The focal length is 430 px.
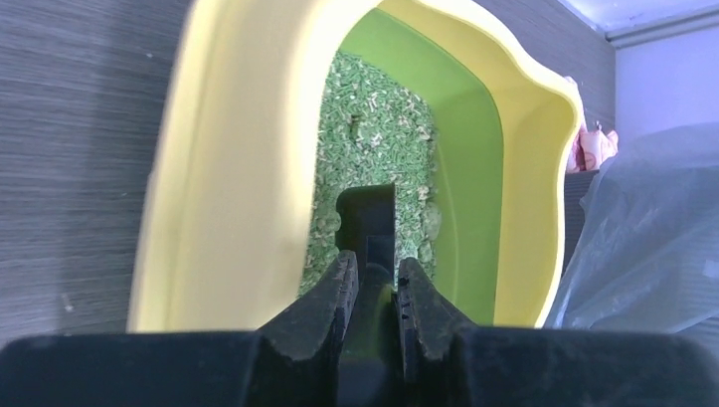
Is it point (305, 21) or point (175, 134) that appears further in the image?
point (175, 134)

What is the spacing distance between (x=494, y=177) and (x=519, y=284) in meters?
0.094

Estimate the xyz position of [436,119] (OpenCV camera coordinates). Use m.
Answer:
(0.071, -0.076, 0.392)

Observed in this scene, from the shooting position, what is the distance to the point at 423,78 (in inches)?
13.85

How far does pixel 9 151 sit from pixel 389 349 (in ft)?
0.746

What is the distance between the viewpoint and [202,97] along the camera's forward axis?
189 mm

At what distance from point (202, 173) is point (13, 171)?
10.8cm

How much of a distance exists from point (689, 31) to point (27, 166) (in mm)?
951

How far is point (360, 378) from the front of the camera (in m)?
0.073

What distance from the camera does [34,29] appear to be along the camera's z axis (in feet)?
0.731

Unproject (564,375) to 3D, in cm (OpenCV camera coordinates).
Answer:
(1.6, 1.3, 3.2)

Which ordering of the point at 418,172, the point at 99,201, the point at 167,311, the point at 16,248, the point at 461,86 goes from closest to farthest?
the point at 167,311, the point at 16,248, the point at 99,201, the point at 461,86, the point at 418,172

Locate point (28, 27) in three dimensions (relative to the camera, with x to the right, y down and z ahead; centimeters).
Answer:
(-16.4, -8.7, 22.1)

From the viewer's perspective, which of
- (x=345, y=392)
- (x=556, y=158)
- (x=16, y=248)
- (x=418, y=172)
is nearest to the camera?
(x=345, y=392)

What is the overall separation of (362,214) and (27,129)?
0.574ft

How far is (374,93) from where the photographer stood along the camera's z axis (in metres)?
0.342

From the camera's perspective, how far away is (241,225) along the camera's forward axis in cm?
16.3

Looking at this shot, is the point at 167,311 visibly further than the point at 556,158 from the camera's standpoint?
No

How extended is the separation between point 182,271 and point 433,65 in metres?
0.240

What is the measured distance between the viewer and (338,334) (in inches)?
3.27

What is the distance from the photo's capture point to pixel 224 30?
0.193 meters

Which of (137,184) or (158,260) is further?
(137,184)

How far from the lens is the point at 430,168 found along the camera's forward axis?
1.285 ft
